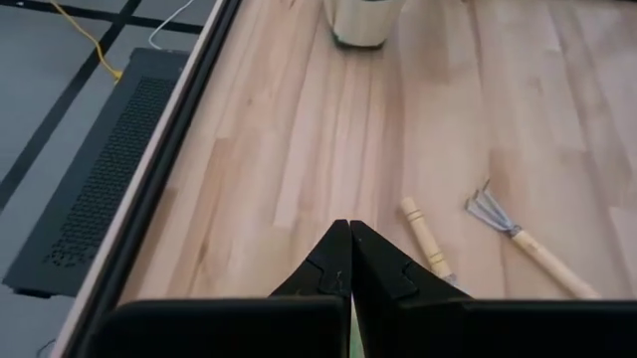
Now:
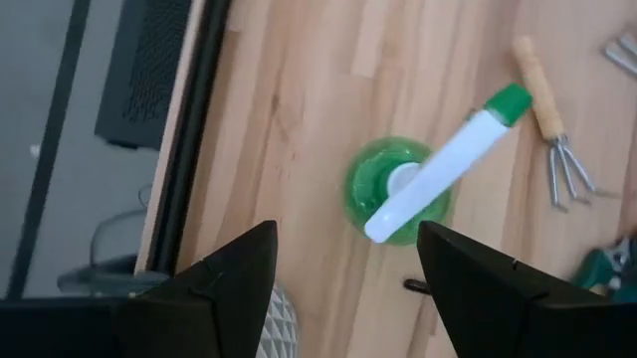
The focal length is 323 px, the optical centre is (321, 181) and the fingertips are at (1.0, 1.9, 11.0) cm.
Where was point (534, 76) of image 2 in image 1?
[419, 227]
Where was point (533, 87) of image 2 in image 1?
[420, 235]
